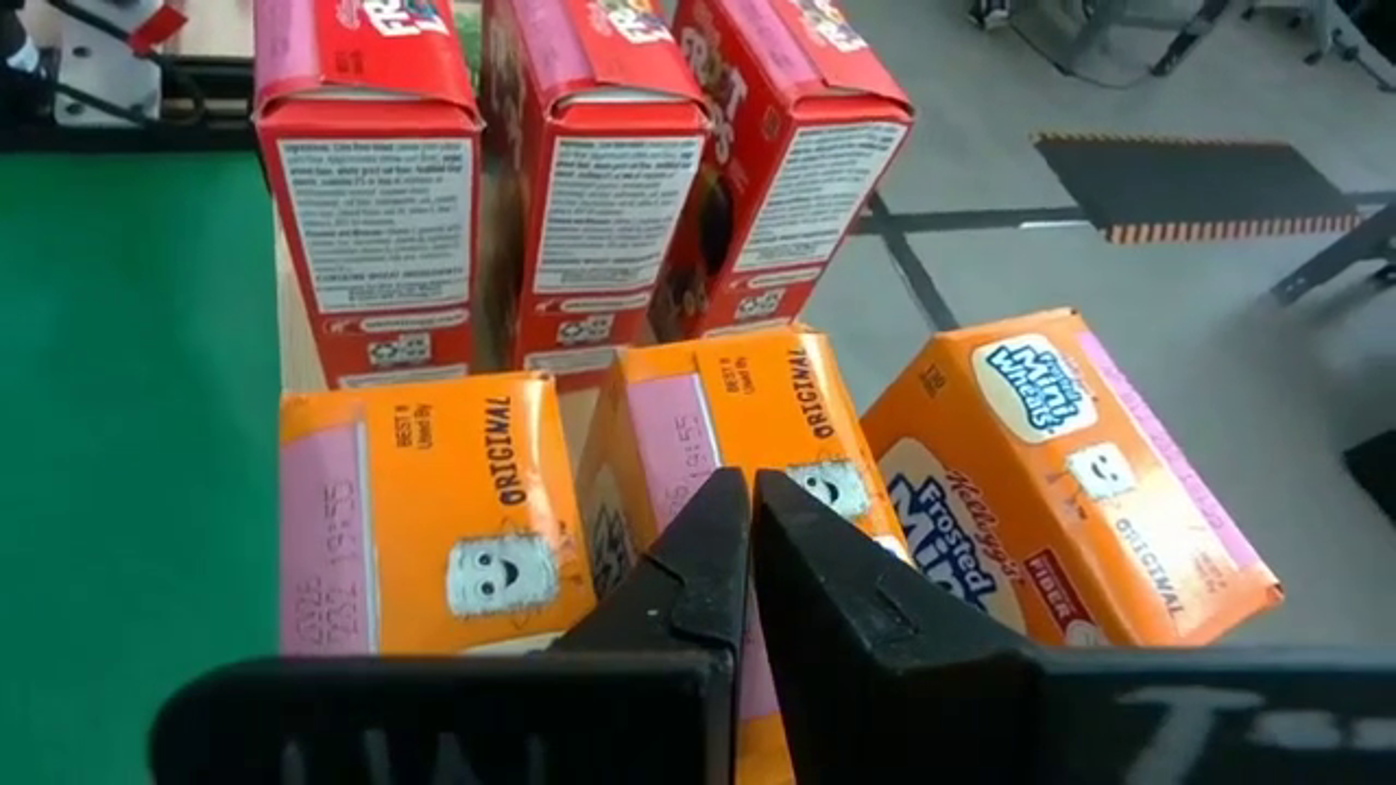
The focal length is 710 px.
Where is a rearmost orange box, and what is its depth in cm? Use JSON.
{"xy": [432, 552], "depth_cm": 9.3}
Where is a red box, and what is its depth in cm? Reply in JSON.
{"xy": [594, 105], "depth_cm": 15.6}
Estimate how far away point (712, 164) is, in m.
0.214
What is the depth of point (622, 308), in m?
0.216
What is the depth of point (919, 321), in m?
1.698
